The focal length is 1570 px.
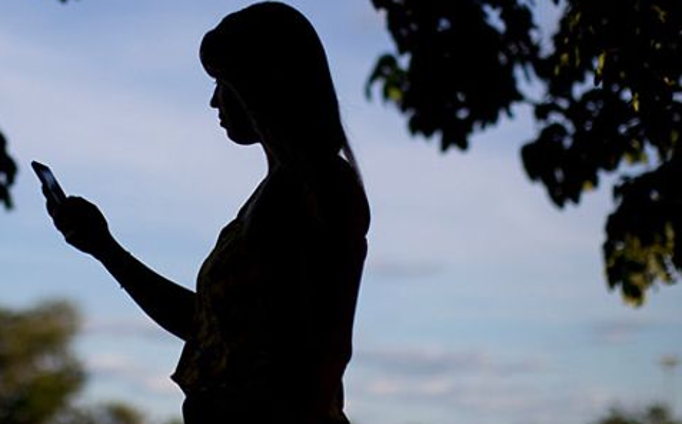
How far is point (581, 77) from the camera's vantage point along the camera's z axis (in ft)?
37.6

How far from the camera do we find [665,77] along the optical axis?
8.21 meters

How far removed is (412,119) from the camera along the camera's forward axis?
12121 mm

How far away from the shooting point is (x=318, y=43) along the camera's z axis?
10.4 feet

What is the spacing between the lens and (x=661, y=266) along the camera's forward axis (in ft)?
42.5

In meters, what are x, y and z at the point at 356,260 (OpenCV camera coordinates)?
(0.03, 0.09, 3.06)

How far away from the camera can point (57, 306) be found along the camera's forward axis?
6405 centimetres

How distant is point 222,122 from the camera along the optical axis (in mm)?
3352

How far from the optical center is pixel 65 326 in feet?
207

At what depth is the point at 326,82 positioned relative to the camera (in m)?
3.17

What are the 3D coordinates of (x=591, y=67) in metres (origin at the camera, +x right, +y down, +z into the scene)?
(1.55, -0.90, 9.84)
